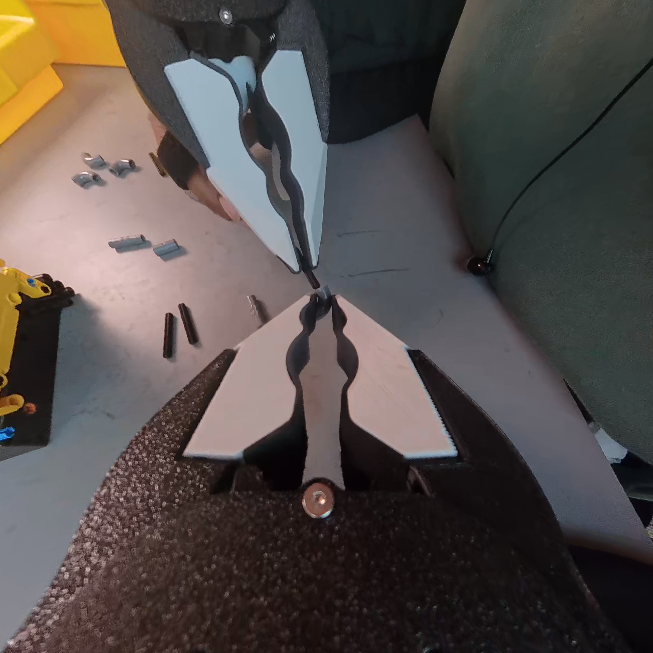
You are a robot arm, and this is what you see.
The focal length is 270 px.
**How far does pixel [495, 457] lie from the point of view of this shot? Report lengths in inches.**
Somewhere near 2.5 in.

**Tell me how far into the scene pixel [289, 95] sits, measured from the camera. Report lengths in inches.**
Depth: 5.3 in.

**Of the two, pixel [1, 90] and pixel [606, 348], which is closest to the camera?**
That would be pixel [606, 348].

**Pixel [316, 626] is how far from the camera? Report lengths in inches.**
1.5 in or so.

